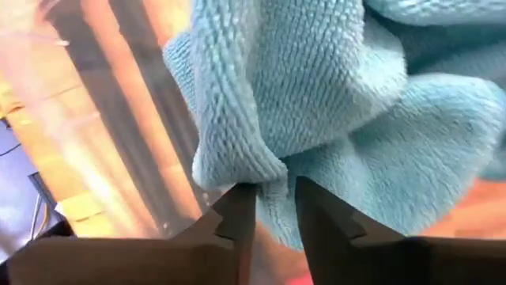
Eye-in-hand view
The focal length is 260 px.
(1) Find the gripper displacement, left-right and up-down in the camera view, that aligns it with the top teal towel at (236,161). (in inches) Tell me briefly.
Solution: I'd say 0.7 in left and 0.7 in up.
